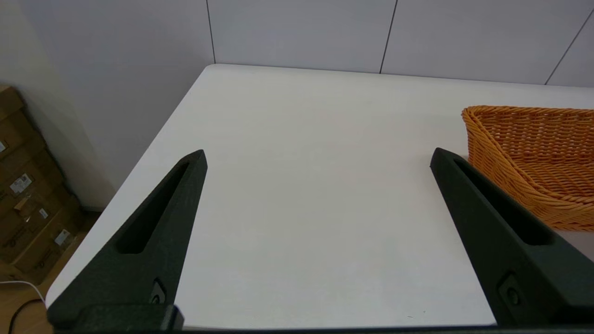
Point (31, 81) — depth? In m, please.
about 0.737 m
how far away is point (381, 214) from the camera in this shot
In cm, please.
about 39.0 cm
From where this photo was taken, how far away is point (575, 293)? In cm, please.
about 6.2 cm
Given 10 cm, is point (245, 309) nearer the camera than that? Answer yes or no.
no
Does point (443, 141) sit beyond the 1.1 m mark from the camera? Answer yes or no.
no
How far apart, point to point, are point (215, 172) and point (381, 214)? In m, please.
about 0.235 m
